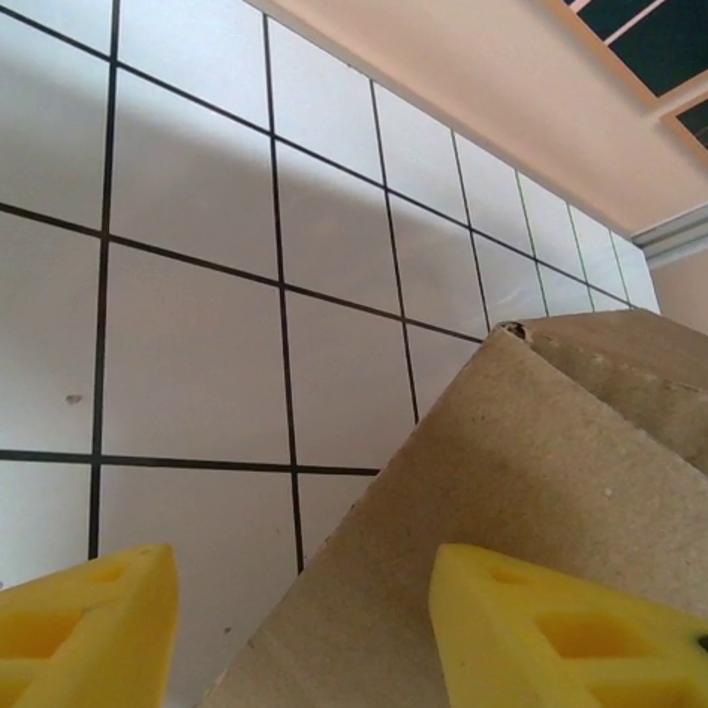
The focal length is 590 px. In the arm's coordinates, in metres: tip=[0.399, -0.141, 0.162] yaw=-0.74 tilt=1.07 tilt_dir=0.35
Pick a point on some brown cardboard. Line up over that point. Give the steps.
Brown cardboard: at (521, 466)
Going straight down, the gripper lands at: (15, 599)
Error right in the image: about 0.026 m
Error up in the image: about 0.017 m
Image right, in the arm's axes = (cos(yaw), sin(yaw)) = (cos(-0.74), sin(-0.74)) = (0.738, -0.674)
Image up, in the arm's axes = (-sin(yaw), cos(yaw)) = (0.674, 0.738)
Move = error right * image right + error up * image up = 0.026 * (0.738, -0.674) + 0.017 * (0.674, 0.738) = (0.031, -0.005) m
Target = tip + move = (0.399, -0.141) + (0.031, -0.005) = (0.430, -0.146) m
Length of the move = sqrt(0.031^2 + (-0.005)^2) = 0.031 m
Lined up before moving (within 0.02 m)? 0.031 >= 0.02, so no
